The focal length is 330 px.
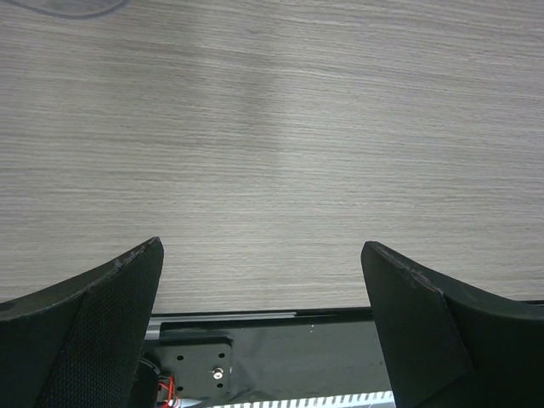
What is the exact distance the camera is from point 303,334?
1.147 ft

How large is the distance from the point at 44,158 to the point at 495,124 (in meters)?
0.384

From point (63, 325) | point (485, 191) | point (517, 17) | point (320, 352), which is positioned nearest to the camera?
point (63, 325)

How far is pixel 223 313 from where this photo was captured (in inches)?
12.76

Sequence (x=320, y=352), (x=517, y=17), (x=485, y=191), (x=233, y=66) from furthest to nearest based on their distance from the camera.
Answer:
1. (x=320, y=352)
2. (x=485, y=191)
3. (x=517, y=17)
4. (x=233, y=66)

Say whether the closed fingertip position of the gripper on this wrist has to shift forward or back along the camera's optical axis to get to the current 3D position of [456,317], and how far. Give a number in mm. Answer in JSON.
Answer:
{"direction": "back", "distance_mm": 73}

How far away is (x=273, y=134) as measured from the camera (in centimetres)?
27.2

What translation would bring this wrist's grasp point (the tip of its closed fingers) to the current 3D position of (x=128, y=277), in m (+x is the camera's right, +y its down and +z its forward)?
(-0.044, 0.005, -0.039)

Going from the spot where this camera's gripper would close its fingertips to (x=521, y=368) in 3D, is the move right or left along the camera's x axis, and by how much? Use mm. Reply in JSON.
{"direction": "right", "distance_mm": 48}

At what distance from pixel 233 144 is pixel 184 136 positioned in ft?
0.127

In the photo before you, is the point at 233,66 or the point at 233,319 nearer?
the point at 233,66

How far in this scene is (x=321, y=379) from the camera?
37.6 centimetres

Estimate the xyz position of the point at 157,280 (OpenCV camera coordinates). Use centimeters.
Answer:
(-4.9, 3.2, 14.0)

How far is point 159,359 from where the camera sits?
0.321 meters

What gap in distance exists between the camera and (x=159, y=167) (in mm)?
264

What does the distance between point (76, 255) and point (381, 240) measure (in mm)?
275

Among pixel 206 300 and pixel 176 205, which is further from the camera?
pixel 206 300

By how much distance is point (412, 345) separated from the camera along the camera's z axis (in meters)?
0.099

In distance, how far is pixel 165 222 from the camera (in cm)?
28.0

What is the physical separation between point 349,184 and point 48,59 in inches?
9.75

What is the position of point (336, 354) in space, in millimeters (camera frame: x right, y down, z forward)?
(70, 164, 367)

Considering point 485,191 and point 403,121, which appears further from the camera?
point 485,191

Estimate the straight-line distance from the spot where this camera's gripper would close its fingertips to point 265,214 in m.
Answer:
0.146

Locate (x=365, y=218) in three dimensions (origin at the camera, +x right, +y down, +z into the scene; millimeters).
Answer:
(87, 11, 316)

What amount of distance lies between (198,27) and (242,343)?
0.945ft

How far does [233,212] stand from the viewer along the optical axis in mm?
289

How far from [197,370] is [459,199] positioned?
0.314m
